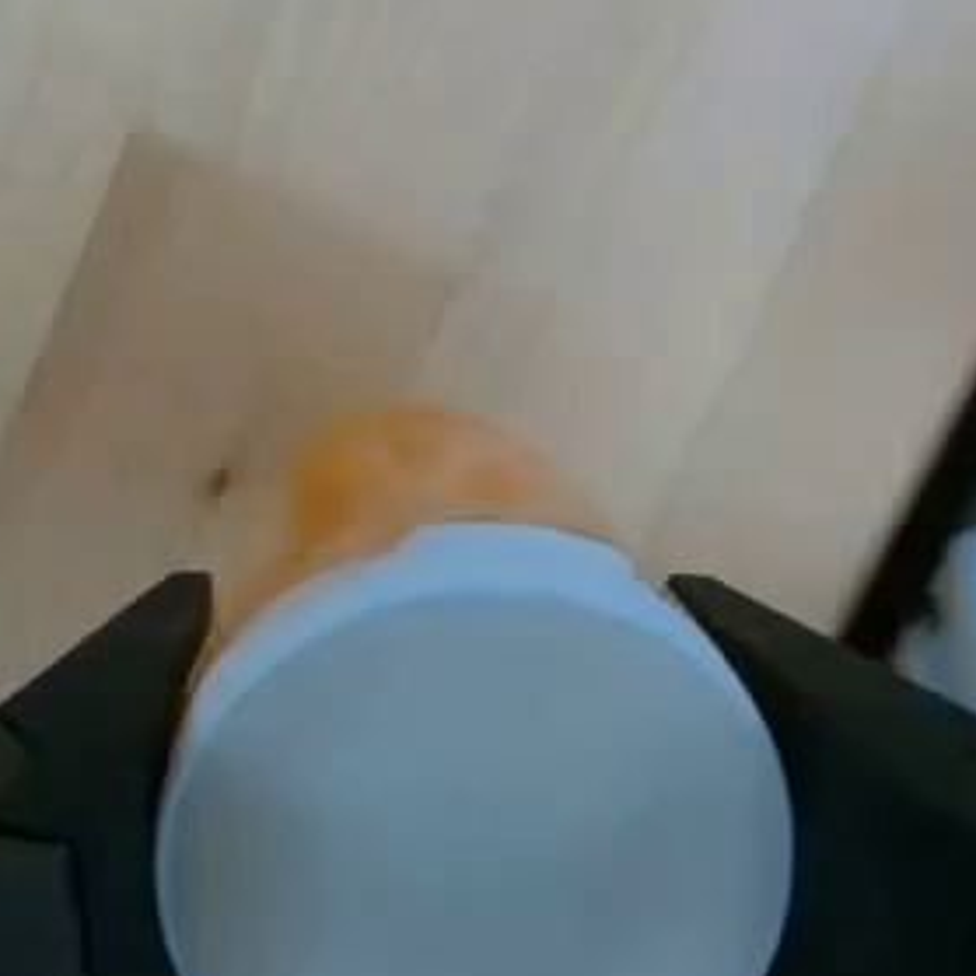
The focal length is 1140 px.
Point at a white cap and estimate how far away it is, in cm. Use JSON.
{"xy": [477, 844], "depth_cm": 7.8}
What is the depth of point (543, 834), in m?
0.08
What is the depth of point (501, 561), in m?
0.08
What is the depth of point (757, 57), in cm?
16.2
